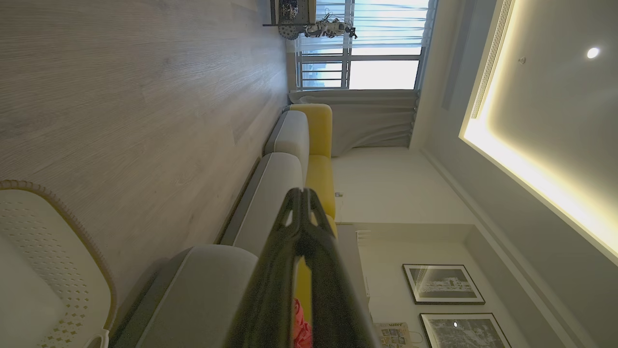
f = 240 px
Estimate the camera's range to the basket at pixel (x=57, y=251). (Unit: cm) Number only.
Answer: 34
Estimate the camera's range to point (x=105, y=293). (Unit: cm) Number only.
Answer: 39
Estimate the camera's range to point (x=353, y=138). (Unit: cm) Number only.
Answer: 389
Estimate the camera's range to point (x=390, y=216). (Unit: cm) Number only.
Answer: 263
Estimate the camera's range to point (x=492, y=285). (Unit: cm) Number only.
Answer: 222
